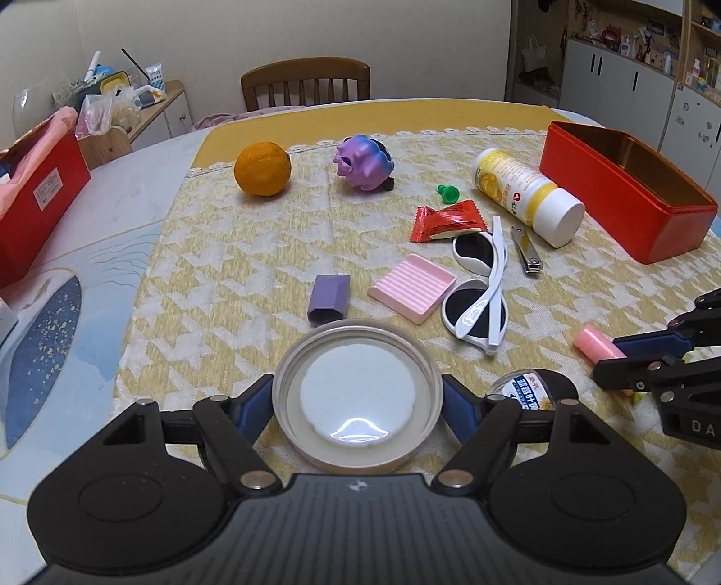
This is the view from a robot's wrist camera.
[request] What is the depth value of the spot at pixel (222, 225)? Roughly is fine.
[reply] 0.28 m.
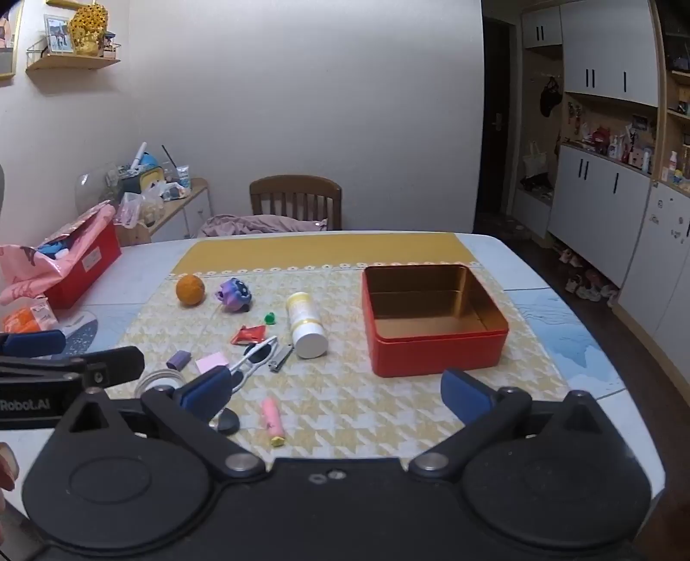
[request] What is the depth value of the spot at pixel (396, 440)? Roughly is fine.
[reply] 0.32 m.
